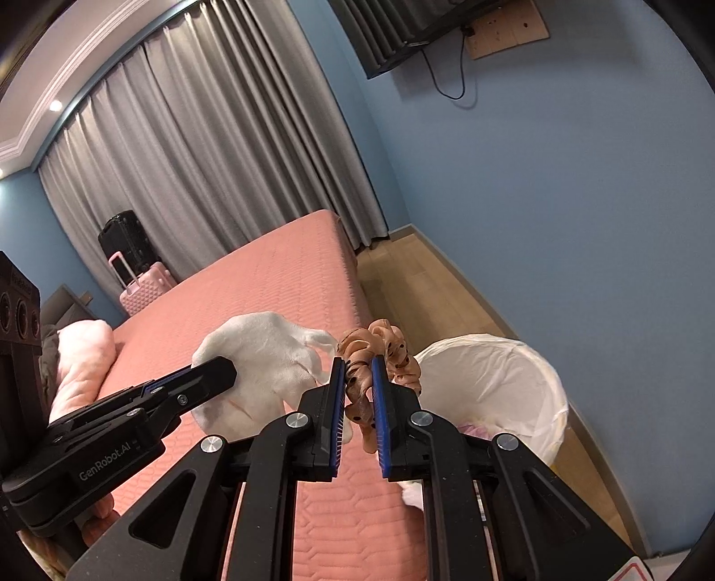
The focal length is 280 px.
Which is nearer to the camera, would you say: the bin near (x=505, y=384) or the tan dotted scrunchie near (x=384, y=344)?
The tan dotted scrunchie is closer to the camera.
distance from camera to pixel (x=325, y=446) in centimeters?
Somewhere near 7.5 centimetres.
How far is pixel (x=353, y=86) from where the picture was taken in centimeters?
Estimated at 132.3 centimetres.
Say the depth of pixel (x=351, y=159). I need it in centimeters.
I'd estimate 161.0 centimetres.
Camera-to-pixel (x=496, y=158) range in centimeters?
Close to 57.2 centimetres.
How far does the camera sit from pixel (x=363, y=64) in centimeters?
Roughly 76.8 centimetres.
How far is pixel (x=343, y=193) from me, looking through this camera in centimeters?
Its depth is about 170.1 centimetres.
